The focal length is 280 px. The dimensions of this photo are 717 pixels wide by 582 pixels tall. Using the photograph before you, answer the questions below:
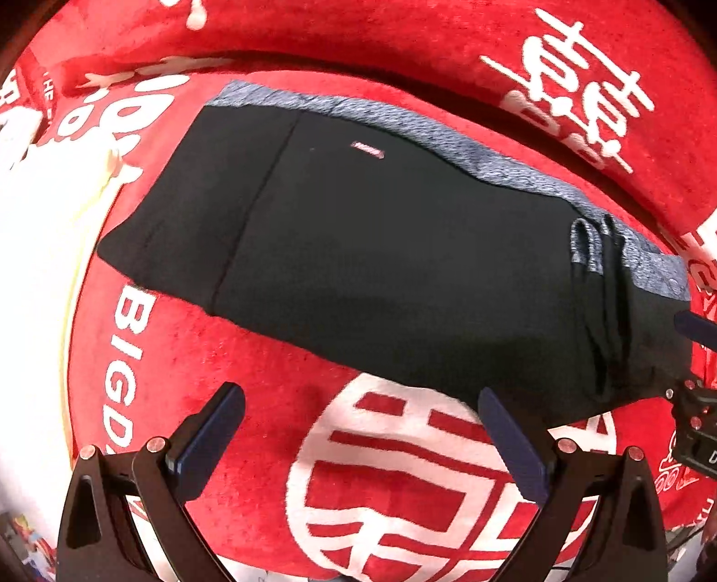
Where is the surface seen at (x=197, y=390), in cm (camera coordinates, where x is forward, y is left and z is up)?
(15.0, 10.2, -6.2)

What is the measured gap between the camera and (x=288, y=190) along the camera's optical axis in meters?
0.16

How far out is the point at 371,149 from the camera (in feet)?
0.58

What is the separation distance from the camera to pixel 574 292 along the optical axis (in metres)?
0.17

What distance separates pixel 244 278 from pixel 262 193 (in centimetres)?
5.5

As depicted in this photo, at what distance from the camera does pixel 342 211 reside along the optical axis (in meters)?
0.17

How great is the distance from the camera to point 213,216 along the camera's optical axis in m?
0.15

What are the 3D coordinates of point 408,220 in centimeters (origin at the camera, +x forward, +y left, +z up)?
(17.5, -3.2, 4.5)

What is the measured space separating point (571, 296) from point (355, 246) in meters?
0.17

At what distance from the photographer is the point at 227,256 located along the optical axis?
0.15 metres

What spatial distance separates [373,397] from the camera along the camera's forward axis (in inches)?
6.70

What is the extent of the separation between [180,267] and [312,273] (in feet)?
0.26

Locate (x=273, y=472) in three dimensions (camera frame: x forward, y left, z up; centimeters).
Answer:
(15.0, 5.6, -11.8)

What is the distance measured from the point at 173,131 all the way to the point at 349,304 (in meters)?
0.23

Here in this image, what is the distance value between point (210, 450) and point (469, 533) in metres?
0.20

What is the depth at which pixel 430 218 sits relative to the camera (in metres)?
0.18

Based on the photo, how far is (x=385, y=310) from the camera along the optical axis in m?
0.16

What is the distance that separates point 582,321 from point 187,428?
0.25 meters
